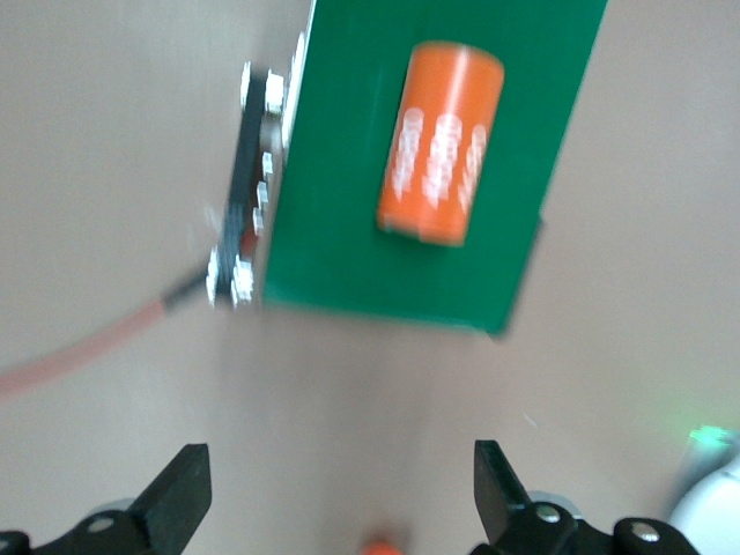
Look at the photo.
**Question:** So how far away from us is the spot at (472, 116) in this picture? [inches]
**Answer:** 8.1 in

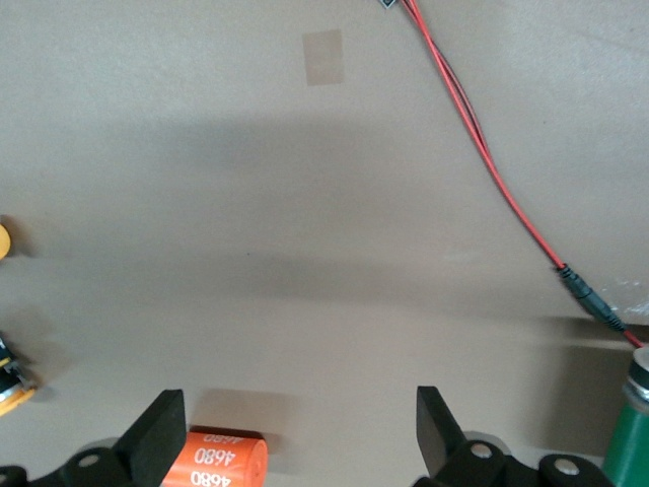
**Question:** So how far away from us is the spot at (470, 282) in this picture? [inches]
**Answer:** 10.6 in

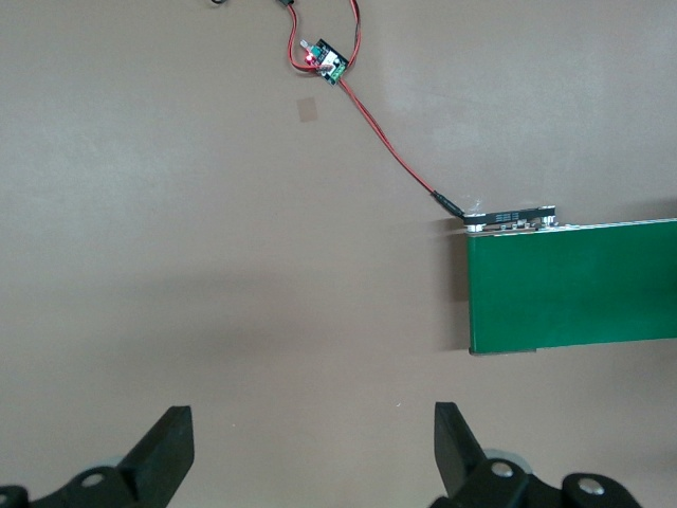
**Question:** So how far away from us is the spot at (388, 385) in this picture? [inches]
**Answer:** 23.7 in

